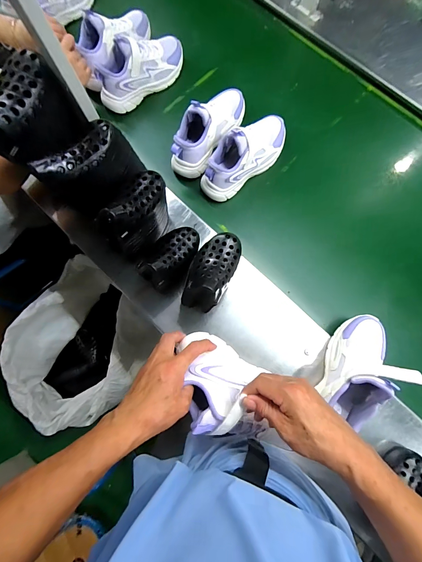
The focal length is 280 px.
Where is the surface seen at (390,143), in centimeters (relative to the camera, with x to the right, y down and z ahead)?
(42.2, -32.4, 65.1)

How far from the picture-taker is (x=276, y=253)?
0.689 meters

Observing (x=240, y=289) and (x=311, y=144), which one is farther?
(x=311, y=144)

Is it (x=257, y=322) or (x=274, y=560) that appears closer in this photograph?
(x=274, y=560)

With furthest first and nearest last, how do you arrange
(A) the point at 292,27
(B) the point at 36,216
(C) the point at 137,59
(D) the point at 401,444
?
(B) the point at 36,216
(A) the point at 292,27
(C) the point at 137,59
(D) the point at 401,444

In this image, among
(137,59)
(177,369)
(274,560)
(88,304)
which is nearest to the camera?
(274,560)

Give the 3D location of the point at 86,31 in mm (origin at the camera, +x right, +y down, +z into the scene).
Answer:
(-294, -589, 654)

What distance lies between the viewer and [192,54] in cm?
76.1

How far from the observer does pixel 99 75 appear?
62.9 cm

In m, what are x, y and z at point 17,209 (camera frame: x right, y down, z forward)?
(-0.586, -0.218, 0.841)

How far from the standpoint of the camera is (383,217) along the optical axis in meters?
0.647

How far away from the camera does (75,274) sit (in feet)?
3.431

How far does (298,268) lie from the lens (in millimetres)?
689

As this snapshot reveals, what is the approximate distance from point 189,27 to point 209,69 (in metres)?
0.150

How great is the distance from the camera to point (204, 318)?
0.584m

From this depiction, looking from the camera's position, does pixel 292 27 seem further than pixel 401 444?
Yes

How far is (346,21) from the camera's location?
72.5 centimetres

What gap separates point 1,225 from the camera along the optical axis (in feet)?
2.678

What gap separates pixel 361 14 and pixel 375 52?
116 millimetres

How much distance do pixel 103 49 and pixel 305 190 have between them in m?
0.577

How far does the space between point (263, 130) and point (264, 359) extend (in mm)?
501

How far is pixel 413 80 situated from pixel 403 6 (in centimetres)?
21.5

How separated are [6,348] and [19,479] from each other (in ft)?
2.729
